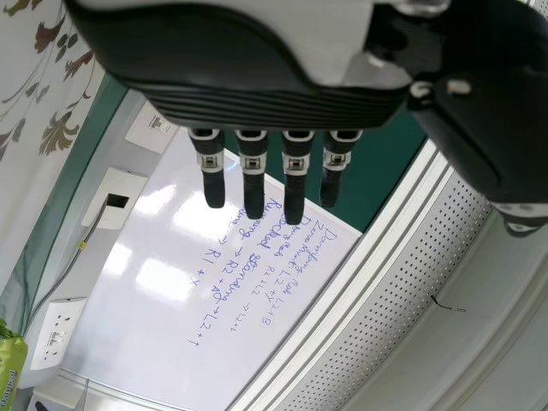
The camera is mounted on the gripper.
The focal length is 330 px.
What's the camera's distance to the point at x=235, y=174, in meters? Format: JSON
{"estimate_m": 0.606}
